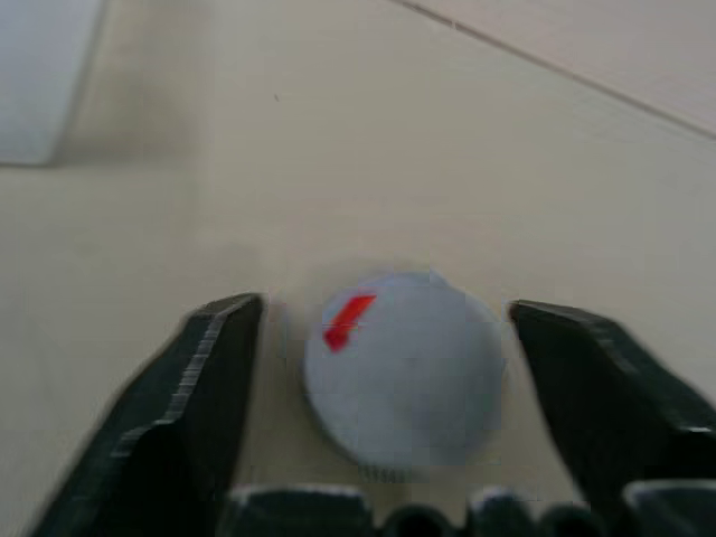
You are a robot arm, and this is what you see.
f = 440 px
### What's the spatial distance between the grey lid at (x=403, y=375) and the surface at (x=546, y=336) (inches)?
1.2 in

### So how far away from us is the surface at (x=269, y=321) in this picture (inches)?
4.4 in

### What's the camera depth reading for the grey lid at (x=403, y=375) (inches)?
3.7 in

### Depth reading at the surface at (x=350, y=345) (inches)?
3.7 in

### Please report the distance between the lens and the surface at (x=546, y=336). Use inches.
3.4 in

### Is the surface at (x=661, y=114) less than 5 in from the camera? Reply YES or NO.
NO

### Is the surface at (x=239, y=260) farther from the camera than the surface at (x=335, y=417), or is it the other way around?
the surface at (x=239, y=260)

